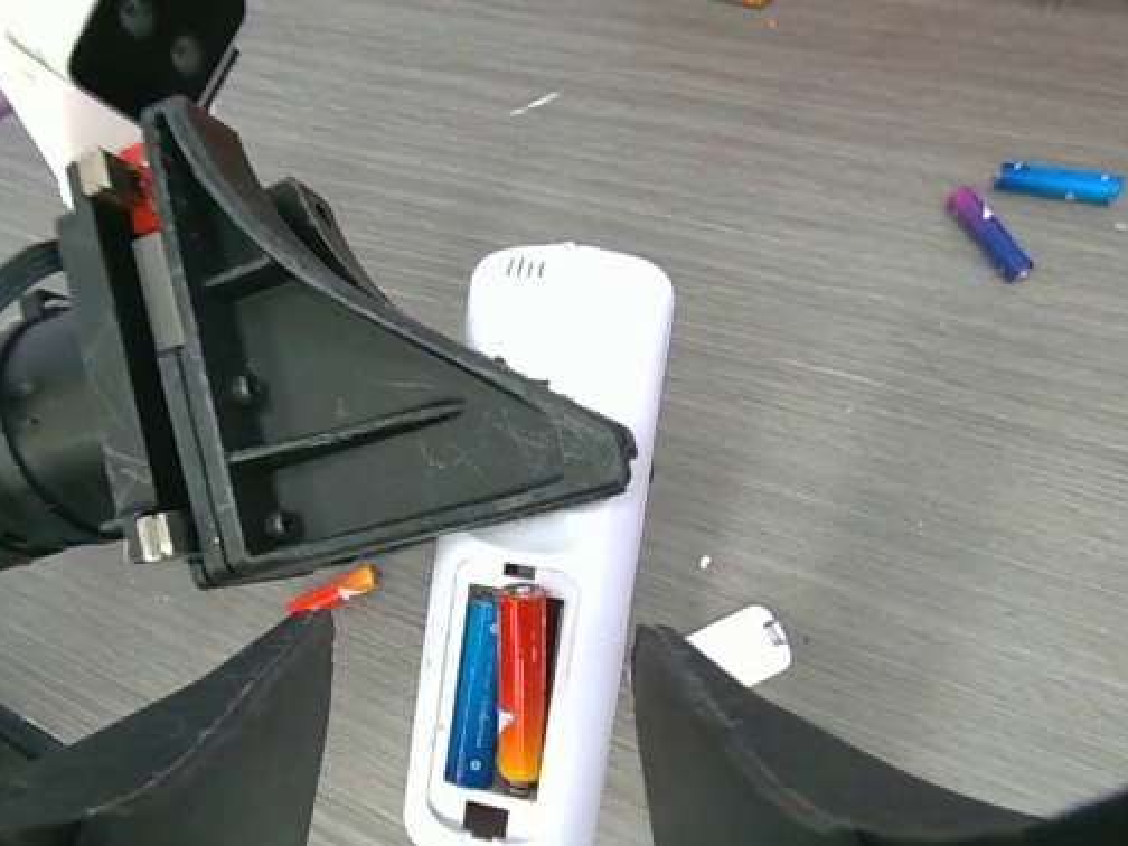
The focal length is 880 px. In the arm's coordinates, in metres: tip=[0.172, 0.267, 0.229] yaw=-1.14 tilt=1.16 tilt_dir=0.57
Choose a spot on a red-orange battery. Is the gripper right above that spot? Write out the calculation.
Red-orange battery: pixel (520, 603)
Going straight down, the gripper lands at: (537, 666)
Gap right in the image ≈ -0.002 m
Gap up in the image ≈ 0.012 m
Image right, in the arm's axes = (cos(yaw), sin(yaw)) = (cos(-1.14), sin(-1.14)) = (0.418, -0.909)
Image up, in the arm's axes = (-sin(yaw), cos(yaw)) = (0.909, 0.418)
Move = gap right · image right + gap up · image up = -0.002 · (0.418, -0.909) + 0.012 · (0.909, 0.418) = (0.010, 0.007) m
New position = tip + move = (0.172, 0.267) + (0.010, 0.007) = (0.182, 0.274) m
Distance to move = √(0.010² + 0.007²) = 0.012 m
Lined up (within 0.02 m)? 0.012 < 0.02, so yes
